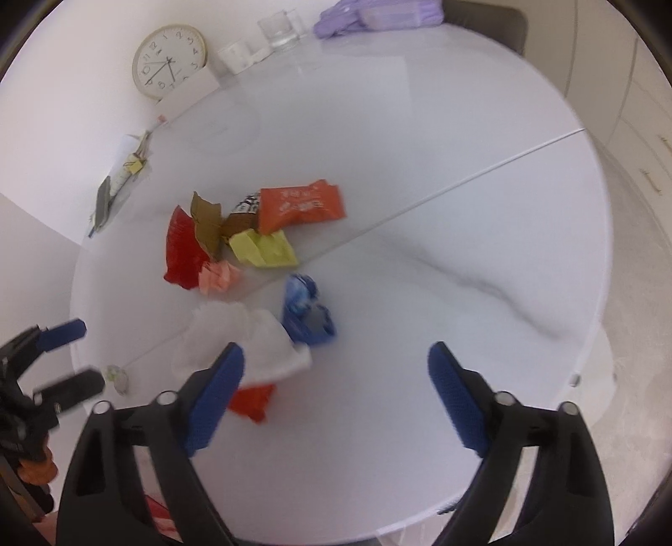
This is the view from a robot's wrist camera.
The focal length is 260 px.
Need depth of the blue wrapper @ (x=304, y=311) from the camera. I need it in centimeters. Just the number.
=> 18.1
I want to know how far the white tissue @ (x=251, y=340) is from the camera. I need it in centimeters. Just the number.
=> 16.8
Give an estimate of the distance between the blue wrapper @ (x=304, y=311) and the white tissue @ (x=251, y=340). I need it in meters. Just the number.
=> 0.043
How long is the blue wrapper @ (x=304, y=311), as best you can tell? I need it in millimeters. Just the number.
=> 53
